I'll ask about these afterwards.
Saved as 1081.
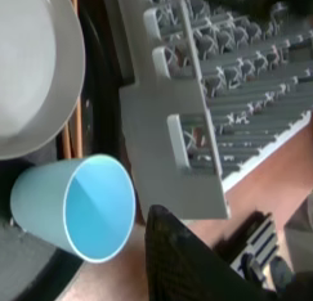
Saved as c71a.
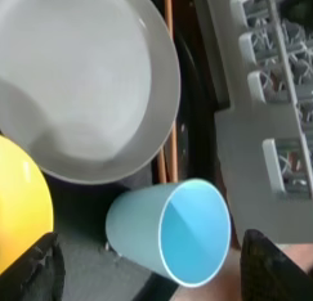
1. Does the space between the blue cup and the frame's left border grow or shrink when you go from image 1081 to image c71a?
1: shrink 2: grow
2
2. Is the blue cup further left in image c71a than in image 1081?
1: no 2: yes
1
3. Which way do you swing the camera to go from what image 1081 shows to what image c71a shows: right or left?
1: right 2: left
2
